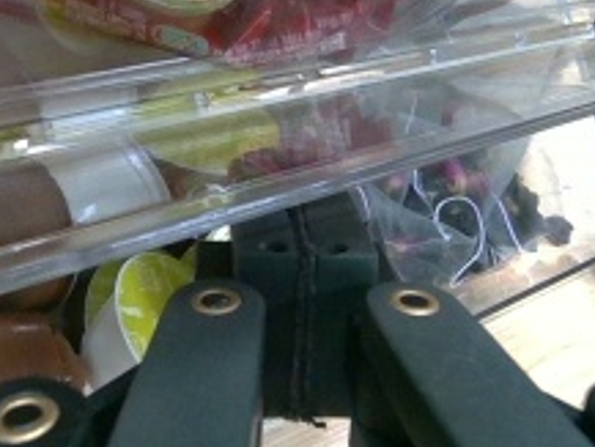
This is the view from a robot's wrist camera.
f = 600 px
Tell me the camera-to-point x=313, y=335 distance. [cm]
8.9 centimetres.
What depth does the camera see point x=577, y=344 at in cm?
31.2 centimetres.
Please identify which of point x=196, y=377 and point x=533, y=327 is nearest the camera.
Point x=196, y=377.
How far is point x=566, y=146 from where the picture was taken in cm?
26.5 centimetres.
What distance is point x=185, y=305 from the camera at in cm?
7.7 centimetres.
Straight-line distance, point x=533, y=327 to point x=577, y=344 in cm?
2.4 centimetres.
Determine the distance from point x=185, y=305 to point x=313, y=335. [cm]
2.2 centimetres.
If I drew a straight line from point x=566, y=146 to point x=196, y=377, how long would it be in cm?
24.2 centimetres.
